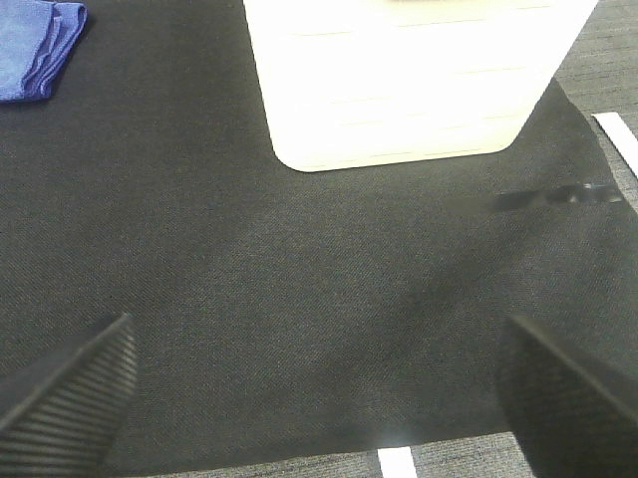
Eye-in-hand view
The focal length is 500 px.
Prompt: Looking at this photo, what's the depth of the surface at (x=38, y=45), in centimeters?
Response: I'd say 48.7 centimeters.

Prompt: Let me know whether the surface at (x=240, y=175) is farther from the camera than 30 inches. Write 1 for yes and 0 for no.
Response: 0

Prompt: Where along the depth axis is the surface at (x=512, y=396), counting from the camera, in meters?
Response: That's 0.107 meters.

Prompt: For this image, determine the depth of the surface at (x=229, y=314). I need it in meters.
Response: 0.353 meters.

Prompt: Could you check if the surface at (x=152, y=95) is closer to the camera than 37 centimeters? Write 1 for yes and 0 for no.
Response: 0

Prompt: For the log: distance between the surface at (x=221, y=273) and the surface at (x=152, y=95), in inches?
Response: Roughly 8.4 inches in a straight line.

